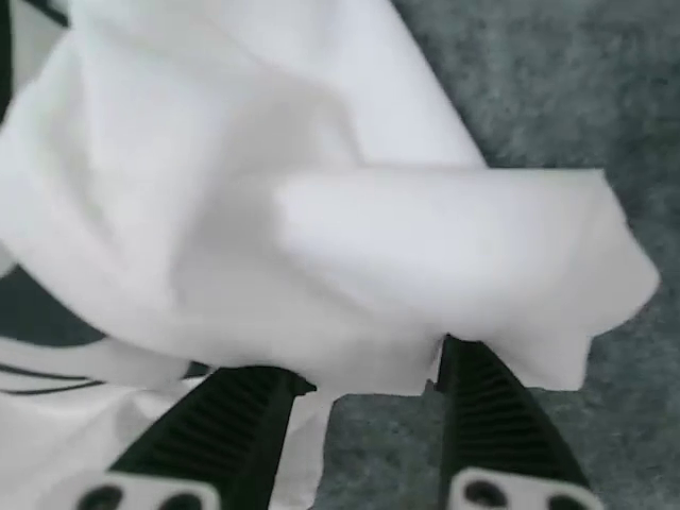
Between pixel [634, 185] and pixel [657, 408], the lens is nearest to pixel [634, 185].
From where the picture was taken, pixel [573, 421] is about 15.2 centimetres away.
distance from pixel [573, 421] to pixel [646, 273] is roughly 5.5 centimetres
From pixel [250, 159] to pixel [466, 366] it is 6.8 centimetres.
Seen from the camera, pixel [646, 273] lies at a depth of 12.6 centimetres.
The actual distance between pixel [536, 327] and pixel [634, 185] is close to 4.3 centimetres.
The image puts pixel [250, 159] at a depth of 10.7 centimetres.
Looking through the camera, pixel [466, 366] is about 11.0 centimetres away.
